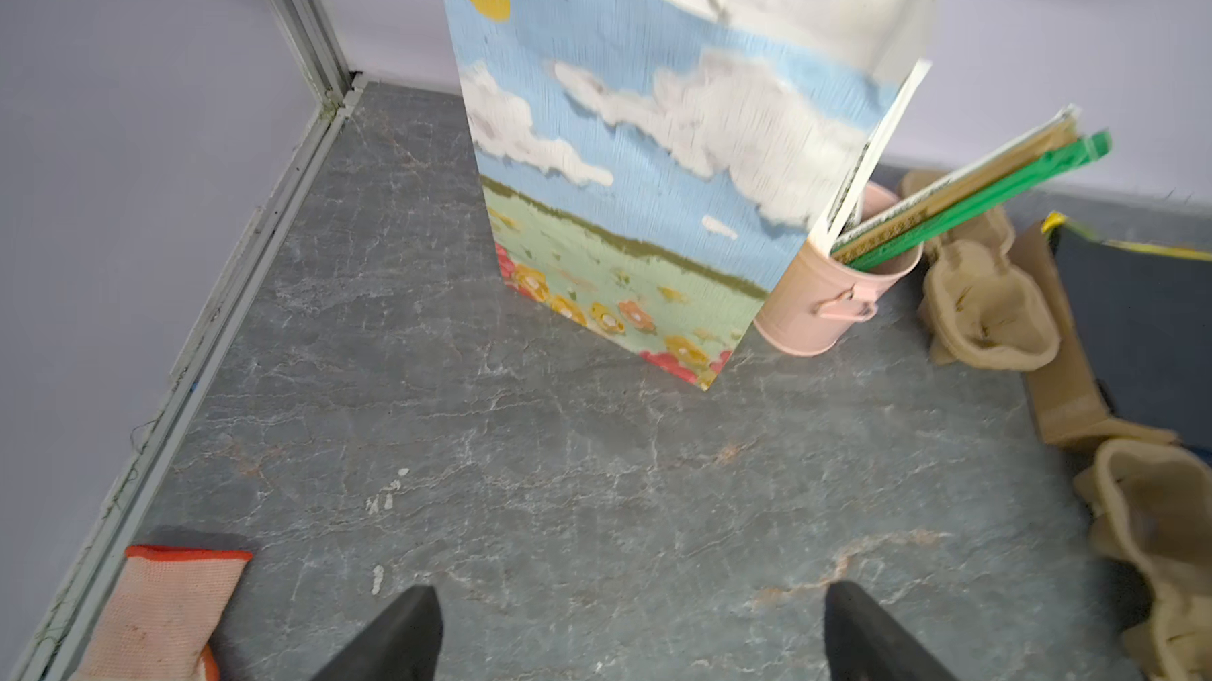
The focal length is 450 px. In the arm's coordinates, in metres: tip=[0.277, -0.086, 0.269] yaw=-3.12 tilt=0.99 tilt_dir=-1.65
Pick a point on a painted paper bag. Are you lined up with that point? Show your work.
Painted paper bag: pixel (679, 95)
Spot straight below the gripper: (567, 628)
Error right in the picture ≈ 0.030 m
Error up in the picture ≈ 0.185 m
Picture right, in the arm's axes = (cos(yaw), sin(yaw)) = (cos(-3.12), sin(-3.12)) = (-1.000, -0.022)
Picture up, in the arm's axes = (-sin(yaw), cos(yaw)) = (0.022, -1.000)
Move = error right × picture right + error up × picture up = 0.030 × (-1.000, -0.022) + 0.185 × (0.022, -1.000) = (-0.026, -0.186) m
Goal = tip + move = (0.277, -0.086) + (-0.026, -0.186) = (0.251, -0.272) m
Distance to move = √((-0.026)² + (-0.186)²) = 0.188 m
Lined up (within 0.02 m)? 0.188 ≥ 0.02, so no
